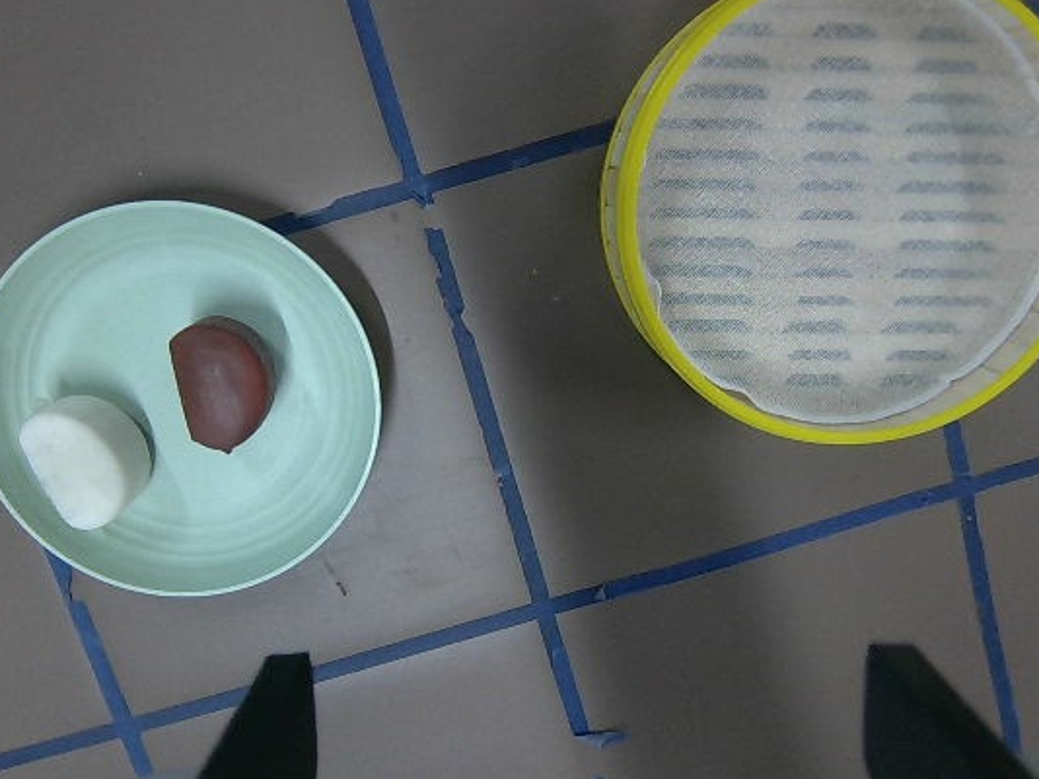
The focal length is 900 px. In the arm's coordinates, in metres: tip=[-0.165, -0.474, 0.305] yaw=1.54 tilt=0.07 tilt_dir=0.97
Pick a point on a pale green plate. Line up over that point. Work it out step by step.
Pale green plate: pixel (86, 312)
Spot straight below the gripper: (506, 370)
Gap right in the image ≈ -0.210 m
Gap up in the image ≈ 0.036 m
Image right, in the arm's axes = (cos(yaw), sin(yaw)) = (cos(1.54), sin(1.54)) = (0.031, 1.000)
Image up, in the arm's axes = (-sin(yaw), cos(yaw)) = (-1.000, 0.031)
Move = gap right × image right + gap up × image up = -0.210 × (0.031, 1.000) + 0.036 × (-1.000, 0.031) = (-0.043, -0.209) m
Goal = tip + move = (-0.165, -0.474) + (-0.043, -0.209) = (-0.208, -0.683) m
Distance to move = √((-0.043)² + (-0.209)²) = 0.213 m
Lined up to begin with (within 0.02 m)? 0.213 ≥ 0.02, so no
